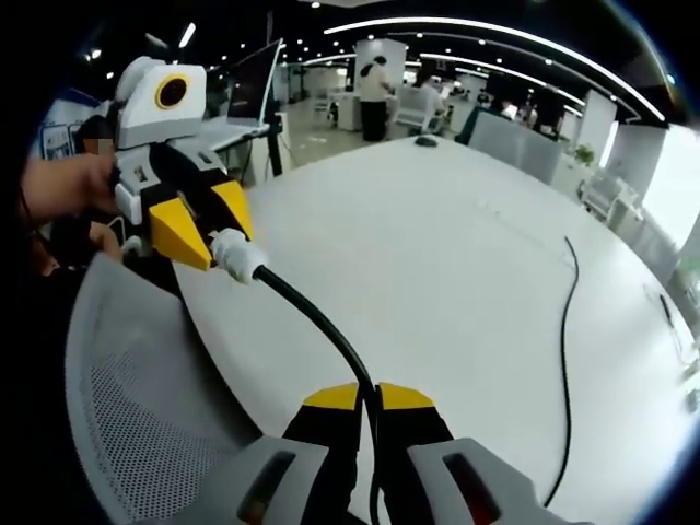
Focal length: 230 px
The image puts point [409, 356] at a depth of 248 millimeters.
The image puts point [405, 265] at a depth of 347 millimeters.
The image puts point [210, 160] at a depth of 135 millimeters.
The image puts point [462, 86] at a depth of 3719 millimeters.
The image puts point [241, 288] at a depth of 306 millimeters.
